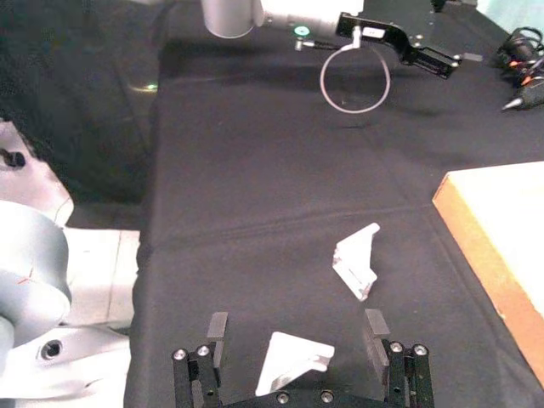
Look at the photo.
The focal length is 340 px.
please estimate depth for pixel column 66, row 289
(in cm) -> 30.5 cm.
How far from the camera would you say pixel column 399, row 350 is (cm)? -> 13.4 cm.
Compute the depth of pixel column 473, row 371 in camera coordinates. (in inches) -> 9.2 in.
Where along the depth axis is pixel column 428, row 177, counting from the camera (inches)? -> 14.0 in.
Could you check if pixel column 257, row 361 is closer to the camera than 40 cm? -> Yes.
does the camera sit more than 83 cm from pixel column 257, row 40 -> No.
